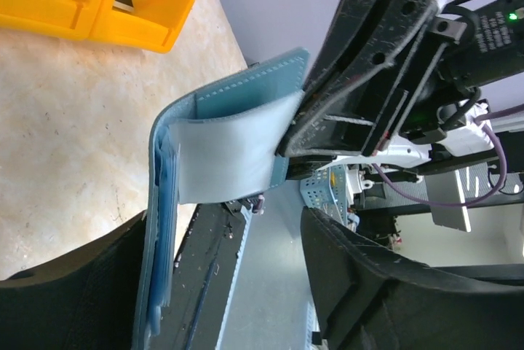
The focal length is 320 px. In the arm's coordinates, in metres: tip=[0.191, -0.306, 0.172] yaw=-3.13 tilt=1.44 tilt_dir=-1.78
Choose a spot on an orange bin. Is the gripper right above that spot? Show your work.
Orange bin: at (77, 20)
Going straight down, the gripper lands at: (36, 250)
Offset right in the picture ≈ -0.042 m (measured parallel to the ground, though from here the point appears right of the landing spot)
Offset up in the picture ≈ 0.160 m
Picture right, in the arm's axes = (cos(yaw), sin(yaw)) = (cos(-3.13), sin(-3.13)) = (-1.000, -0.012)
Picture up, in the arm's axes = (-sin(yaw), cos(yaw)) = (0.012, -1.000)
Move = offset right · picture right + offset up · picture up = -0.042 · (-1.000, -0.012) + 0.160 · (0.012, -1.000) = (0.044, -0.159) m
New position = tip + move = (0.191, -0.306) + (0.044, -0.159) = (0.235, -0.465) m
Distance to move = √(0.044² + (-0.159)²) = 0.165 m
Lined up (within 0.02 m)? 0.165 ≥ 0.02, so no
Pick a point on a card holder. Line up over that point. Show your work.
Card holder: at (218, 129)
Going straight down, the gripper lands at: (36, 250)
Offset right in the picture ≈ -0.028 m (measured parallel to the ground, though from here the point appears right of the landing spot)
Offset up in the picture ≈ 0.029 m
Picture right, in the arm's axes = (cos(yaw), sin(yaw)) = (cos(-3.13), sin(-3.13)) = (-1.000, -0.012)
Picture up, in the arm's axes = (-sin(yaw), cos(yaw)) = (0.012, -1.000)
Move = offset right · picture right + offset up · picture up = -0.028 · (-1.000, -0.012) + 0.029 · (0.012, -1.000) = (0.028, -0.029) m
New position = tip + move = (0.191, -0.306) + (0.028, -0.029) = (0.219, -0.335) m
Distance to move = √(0.028² + (-0.029)²) = 0.040 m
Already lined up (within 0.02 m)? 0.040 ≥ 0.02, so no
